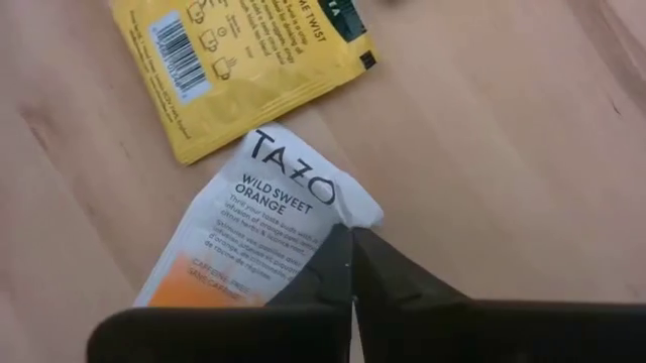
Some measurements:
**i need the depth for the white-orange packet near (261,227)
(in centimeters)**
Roughly 11.1 cm.

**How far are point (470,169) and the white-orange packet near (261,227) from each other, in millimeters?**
I get 71 mm.

